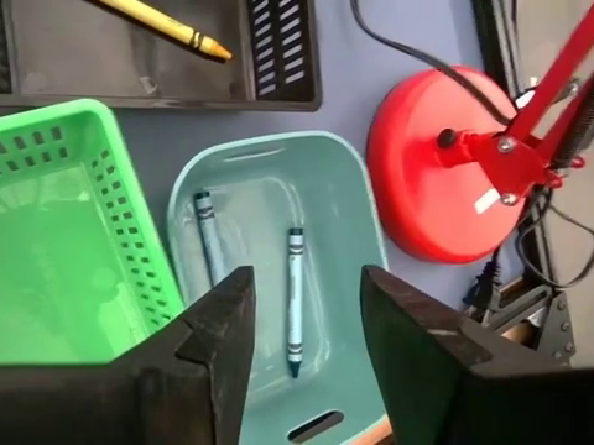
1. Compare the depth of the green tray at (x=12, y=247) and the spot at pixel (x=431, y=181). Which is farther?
The spot at pixel (x=431, y=181) sits farther back.
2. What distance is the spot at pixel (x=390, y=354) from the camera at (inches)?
3.4 in.
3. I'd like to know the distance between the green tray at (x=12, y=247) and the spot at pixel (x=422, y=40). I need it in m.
About 0.306 m.
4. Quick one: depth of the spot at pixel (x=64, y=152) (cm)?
I'd estimate 18.1 cm.
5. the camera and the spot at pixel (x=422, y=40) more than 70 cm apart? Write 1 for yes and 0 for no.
0
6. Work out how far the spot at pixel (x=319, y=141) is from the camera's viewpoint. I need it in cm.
Looks like 20.4 cm.
